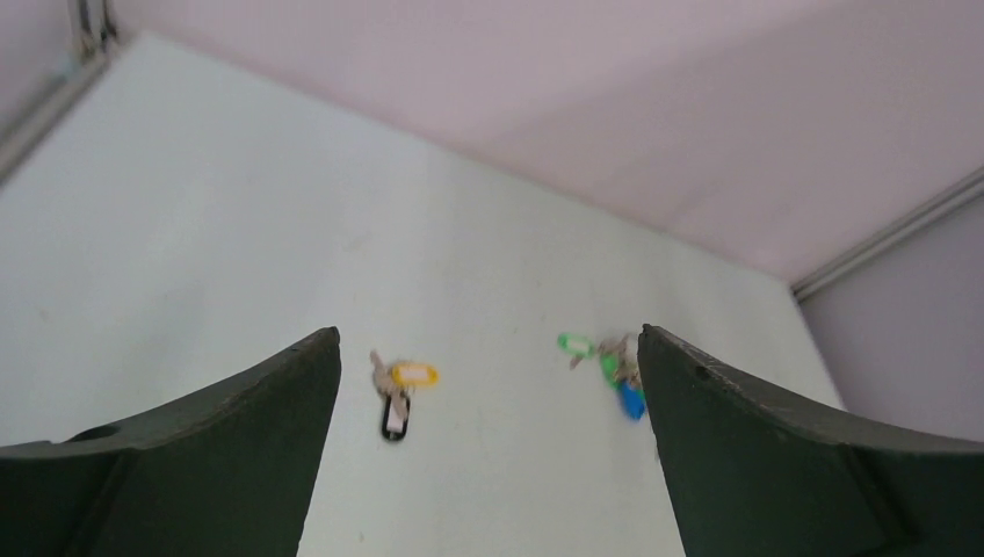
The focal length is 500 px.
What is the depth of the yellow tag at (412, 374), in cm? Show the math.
Real span ≈ 4.5 cm
Edges: (392, 374), (438, 374)
Span in pixels = 438 − 392 = 46 px
Depth = focal length × real span ÷ span in pixels = 500 × 4.5 ÷ 46 = 48.9 cm
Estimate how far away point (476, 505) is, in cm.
44.2
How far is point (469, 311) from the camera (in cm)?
56.4
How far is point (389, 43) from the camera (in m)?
0.603
